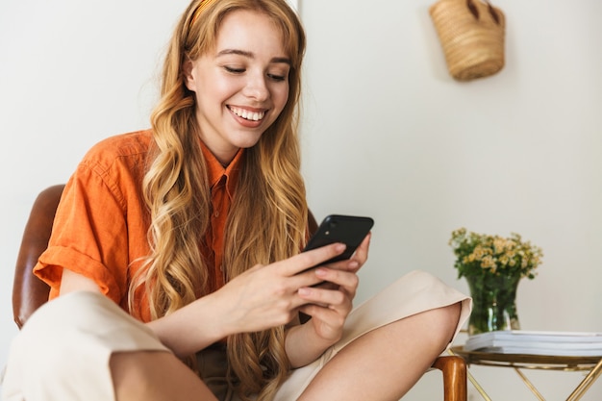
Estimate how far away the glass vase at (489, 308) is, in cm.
198.2
